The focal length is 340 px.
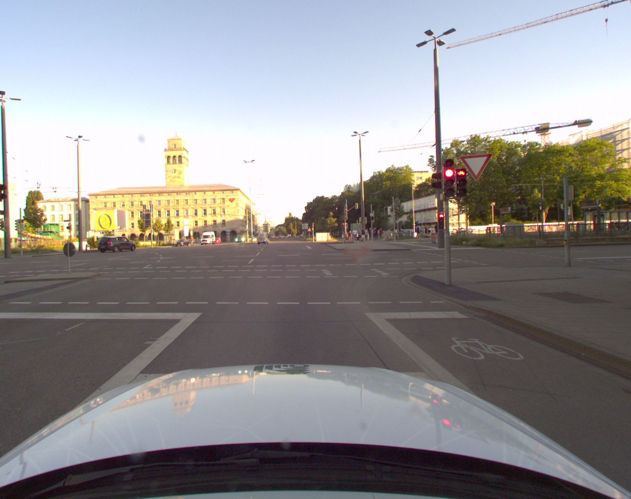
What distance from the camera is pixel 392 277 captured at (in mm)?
12100

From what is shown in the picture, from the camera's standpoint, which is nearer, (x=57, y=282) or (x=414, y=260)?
(x=57, y=282)

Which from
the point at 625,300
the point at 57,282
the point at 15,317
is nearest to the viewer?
the point at 15,317

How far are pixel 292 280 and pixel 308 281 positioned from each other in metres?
0.58

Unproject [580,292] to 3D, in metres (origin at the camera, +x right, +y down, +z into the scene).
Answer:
(6.15, 0.98, 8.87)

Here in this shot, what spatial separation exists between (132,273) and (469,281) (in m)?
12.4

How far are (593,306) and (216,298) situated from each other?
788 cm

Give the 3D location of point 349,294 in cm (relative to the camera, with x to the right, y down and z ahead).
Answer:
(80, 113, 899)

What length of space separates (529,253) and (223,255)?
18.6m

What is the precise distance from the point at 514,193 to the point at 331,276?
77.7 metres

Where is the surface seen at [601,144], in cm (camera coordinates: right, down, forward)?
(5151, -1906, 6813)

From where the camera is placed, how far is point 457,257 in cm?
1878

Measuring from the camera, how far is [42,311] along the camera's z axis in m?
6.51

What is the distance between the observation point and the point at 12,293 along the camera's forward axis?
8614mm

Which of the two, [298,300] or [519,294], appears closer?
[298,300]

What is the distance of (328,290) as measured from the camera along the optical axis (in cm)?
951

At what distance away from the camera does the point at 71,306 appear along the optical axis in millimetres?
7049

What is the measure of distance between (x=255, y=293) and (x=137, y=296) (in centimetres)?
304

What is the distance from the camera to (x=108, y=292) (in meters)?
9.01

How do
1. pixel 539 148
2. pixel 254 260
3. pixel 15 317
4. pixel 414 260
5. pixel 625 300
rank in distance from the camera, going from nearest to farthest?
1. pixel 15 317
2. pixel 625 300
3. pixel 414 260
4. pixel 254 260
5. pixel 539 148

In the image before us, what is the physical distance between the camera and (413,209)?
7316 centimetres

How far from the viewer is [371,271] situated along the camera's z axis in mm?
13816

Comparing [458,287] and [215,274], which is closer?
[458,287]
